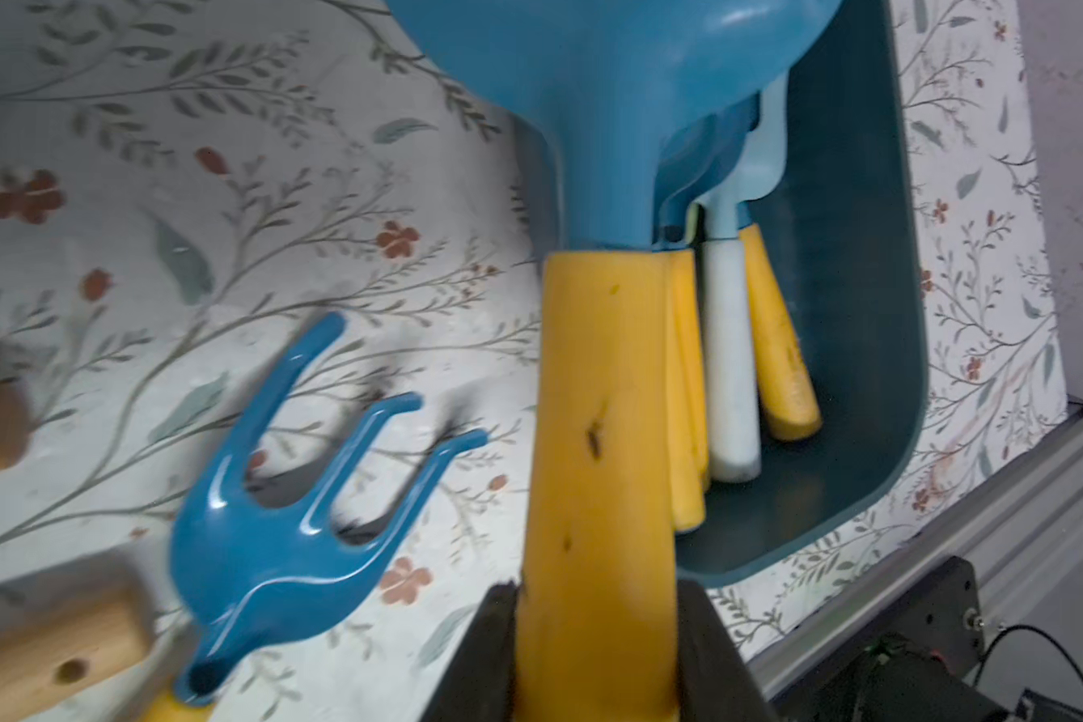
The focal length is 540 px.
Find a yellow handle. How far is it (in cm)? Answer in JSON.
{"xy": [594, 717], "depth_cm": 6.4}
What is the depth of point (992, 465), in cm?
36.6
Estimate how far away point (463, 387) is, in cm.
21.2
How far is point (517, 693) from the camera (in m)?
0.069
